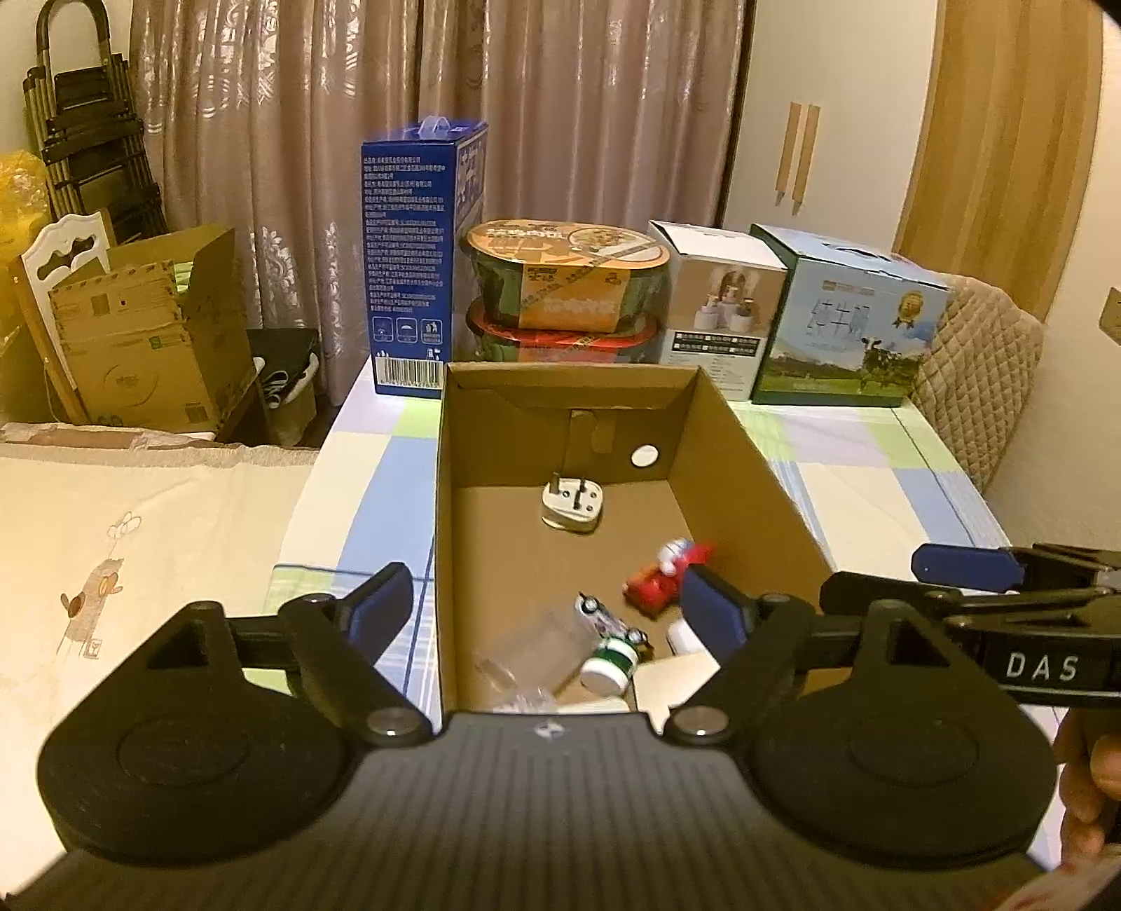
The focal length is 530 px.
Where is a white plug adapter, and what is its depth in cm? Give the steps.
Location: (569, 501)
Endpoints: (542, 500), (601, 508)
Span in pixels = sqrt((601 - 542)^2 + (508 - 500)^2) = 60 px
True span ≈ 5.1 cm
Distance = focal length * true span / span in pixels = 530 * 5.1 / 60 = 45.0 cm
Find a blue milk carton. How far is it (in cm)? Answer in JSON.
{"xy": [422, 179], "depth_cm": 41.9}
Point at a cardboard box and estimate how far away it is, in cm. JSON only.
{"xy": [161, 359], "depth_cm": 84.6}
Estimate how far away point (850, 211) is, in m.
0.761
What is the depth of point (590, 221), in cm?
142.2
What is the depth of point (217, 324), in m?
0.948
